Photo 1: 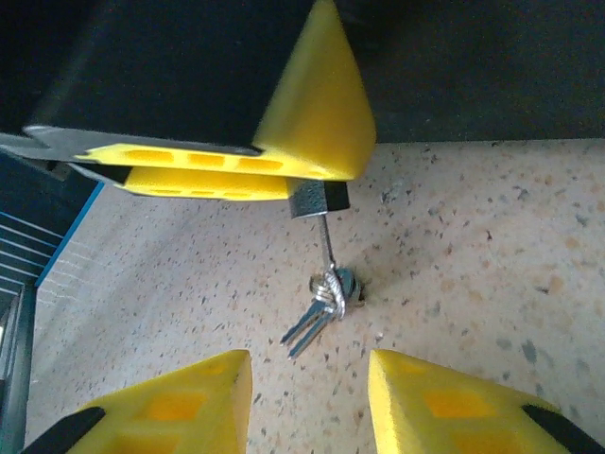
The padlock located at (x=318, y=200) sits 9.7 centimetres from the camera.
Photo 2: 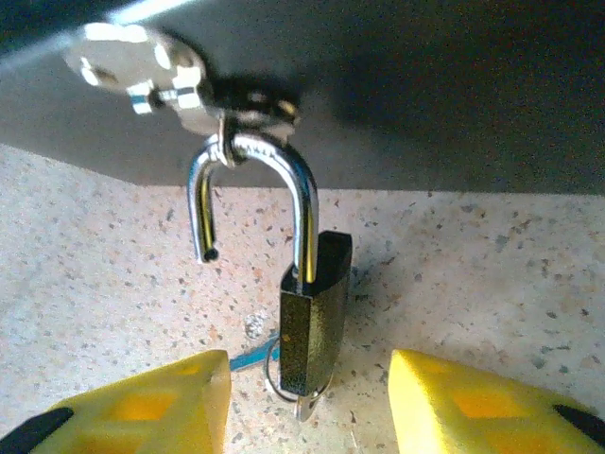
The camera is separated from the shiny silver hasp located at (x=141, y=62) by 5.2 centimetres.
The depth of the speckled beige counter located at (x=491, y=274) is 9.3 centimetres.
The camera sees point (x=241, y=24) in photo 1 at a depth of 6.6 centimetres.
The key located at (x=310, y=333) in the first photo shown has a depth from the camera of 13.9 centimetres.
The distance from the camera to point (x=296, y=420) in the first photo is 12.7 centimetres.
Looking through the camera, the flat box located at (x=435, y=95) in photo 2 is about 5.7 centimetres away.
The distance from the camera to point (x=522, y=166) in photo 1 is 11.2 centimetres.
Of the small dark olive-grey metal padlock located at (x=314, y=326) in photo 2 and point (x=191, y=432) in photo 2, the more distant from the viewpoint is the small dark olive-grey metal padlock located at (x=314, y=326) in photo 2.
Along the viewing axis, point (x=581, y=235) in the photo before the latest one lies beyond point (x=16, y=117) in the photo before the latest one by 3.0 centimetres.
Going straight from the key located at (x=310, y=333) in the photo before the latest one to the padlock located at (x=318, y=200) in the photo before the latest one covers 6.3 centimetres.
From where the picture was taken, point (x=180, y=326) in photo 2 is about 14.4 centimetres away.
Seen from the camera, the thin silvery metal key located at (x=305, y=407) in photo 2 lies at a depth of 10.3 centimetres.
